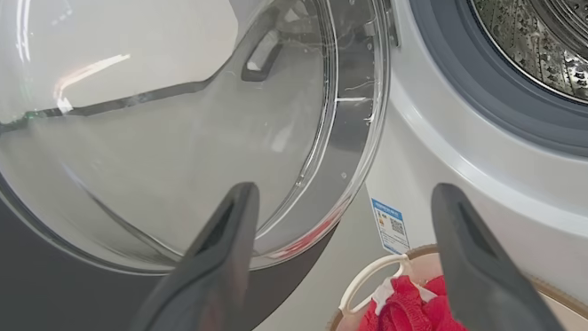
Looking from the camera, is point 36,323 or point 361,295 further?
point 361,295

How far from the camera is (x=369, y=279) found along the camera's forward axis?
52.3 centimetres

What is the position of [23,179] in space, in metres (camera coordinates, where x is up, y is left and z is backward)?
(-0.007, 0.135, -0.227)

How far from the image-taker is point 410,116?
497 millimetres

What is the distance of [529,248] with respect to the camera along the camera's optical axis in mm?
447

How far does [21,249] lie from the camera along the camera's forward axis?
0.773 feet

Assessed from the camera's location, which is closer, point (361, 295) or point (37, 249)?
point (37, 249)

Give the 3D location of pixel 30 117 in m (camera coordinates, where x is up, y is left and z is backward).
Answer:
(0.024, 0.131, -0.224)

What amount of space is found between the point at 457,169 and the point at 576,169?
0.410ft

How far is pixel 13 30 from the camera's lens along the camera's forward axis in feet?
0.699

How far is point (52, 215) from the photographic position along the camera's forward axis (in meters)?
0.239

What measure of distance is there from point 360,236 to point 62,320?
0.574m

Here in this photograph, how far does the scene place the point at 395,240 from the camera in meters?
0.676

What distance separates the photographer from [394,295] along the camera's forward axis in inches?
18.53

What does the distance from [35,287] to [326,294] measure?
508 mm

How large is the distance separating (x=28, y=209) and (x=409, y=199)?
0.451 metres

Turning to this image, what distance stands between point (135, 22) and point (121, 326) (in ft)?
0.601

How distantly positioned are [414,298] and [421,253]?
0.291 ft

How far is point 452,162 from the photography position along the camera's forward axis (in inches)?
18.89

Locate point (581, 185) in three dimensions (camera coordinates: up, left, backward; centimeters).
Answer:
(-1.9, -26.0, -37.8)
